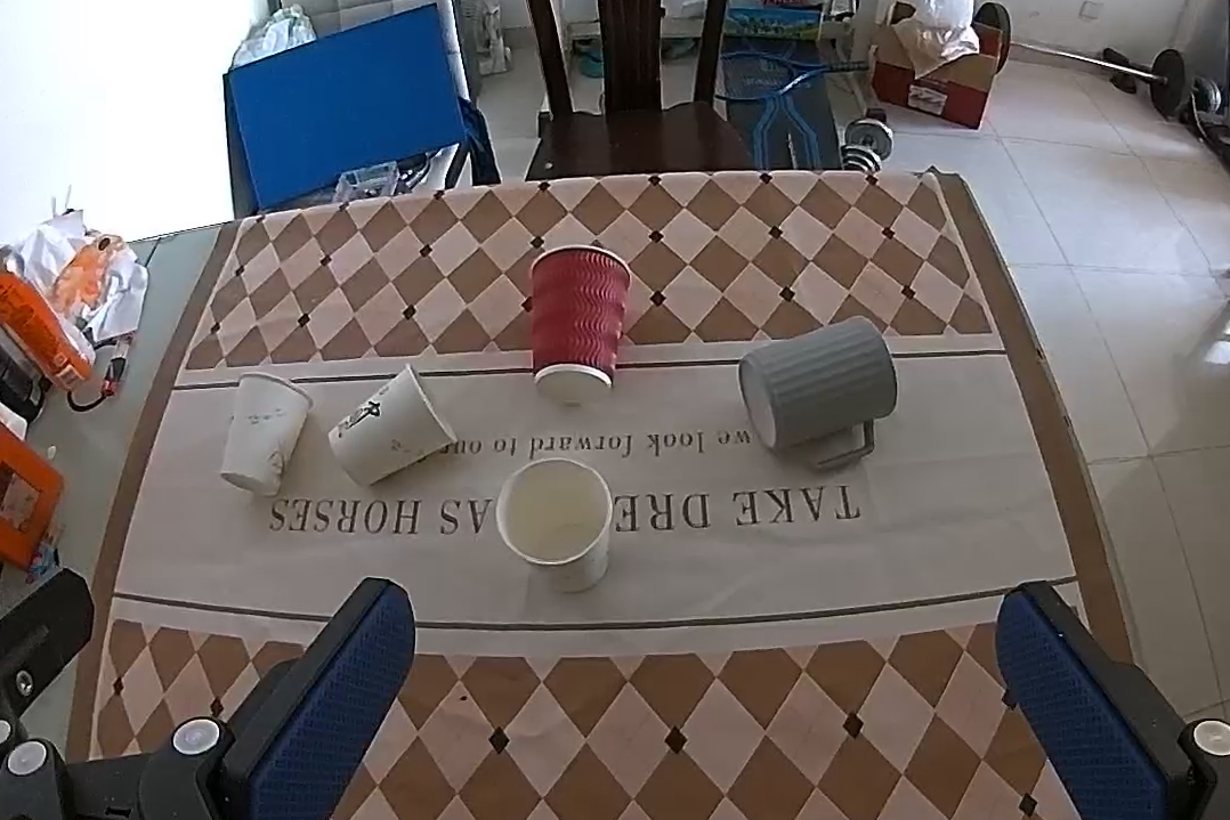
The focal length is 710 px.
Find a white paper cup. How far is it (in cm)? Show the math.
Position in the image: (552, 513)
Endpoints: (498, 525), (612, 525)
Size in pixels = 612 − 498 = 114 px
Physical size ≈ 7.6 cm
Depth = focal length × physical size ÷ size in pixels = 710 × 7.6 ÷ 114 = 47.3 cm
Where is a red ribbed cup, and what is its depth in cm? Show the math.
Position in the image: (579, 286)
Endpoints: (580, 245), (580, 402)
Size in pixels = 402 − 245 = 157 px
Physical size ≈ 13.0 cm
Depth = focal length × physical size ÷ size in pixels = 710 × 13.0 ÷ 157 = 58.8 cm
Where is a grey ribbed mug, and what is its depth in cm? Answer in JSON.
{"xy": [832, 379], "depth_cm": 51.6}
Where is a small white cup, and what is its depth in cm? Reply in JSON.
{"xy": [395, 430], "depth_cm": 50.6}
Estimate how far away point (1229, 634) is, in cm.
111.5
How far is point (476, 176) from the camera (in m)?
1.406
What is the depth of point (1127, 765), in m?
0.068
